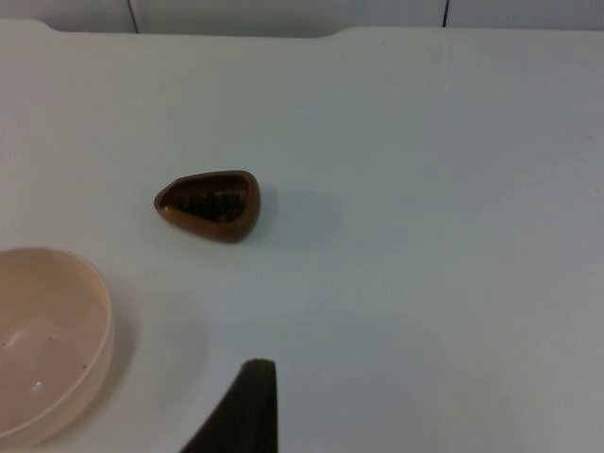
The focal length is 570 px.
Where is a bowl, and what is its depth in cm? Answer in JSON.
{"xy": [55, 304], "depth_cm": 44.9}
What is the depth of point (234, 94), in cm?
64.7
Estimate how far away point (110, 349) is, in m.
0.404
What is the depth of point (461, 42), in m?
0.698
